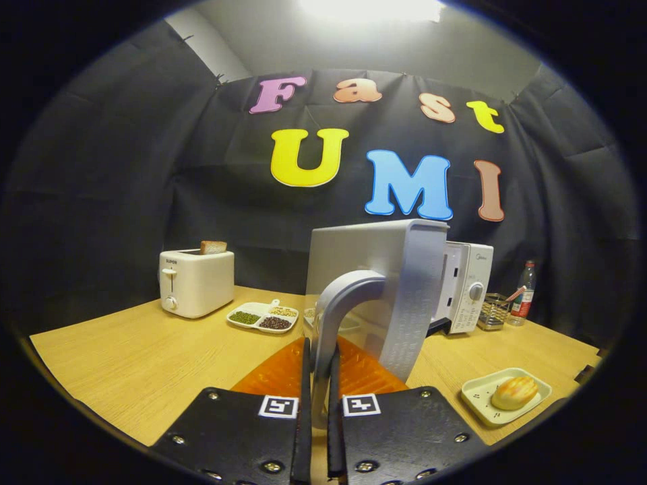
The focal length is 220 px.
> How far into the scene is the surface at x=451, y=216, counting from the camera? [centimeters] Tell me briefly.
Along the camera's viewing axis, the surface at x=451, y=216 is 72.2cm out.
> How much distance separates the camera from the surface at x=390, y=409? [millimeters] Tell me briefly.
Seen from the camera, the surface at x=390, y=409 lies at a depth of 54mm.
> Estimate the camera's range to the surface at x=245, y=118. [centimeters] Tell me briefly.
From where the picture was taken, the surface at x=245, y=118 is about 82.7cm away.
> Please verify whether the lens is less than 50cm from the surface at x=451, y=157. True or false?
False.
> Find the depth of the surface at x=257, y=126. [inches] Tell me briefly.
The surface at x=257, y=126 appears at a camera distance of 32.2in.
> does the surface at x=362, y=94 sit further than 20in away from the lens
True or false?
True.
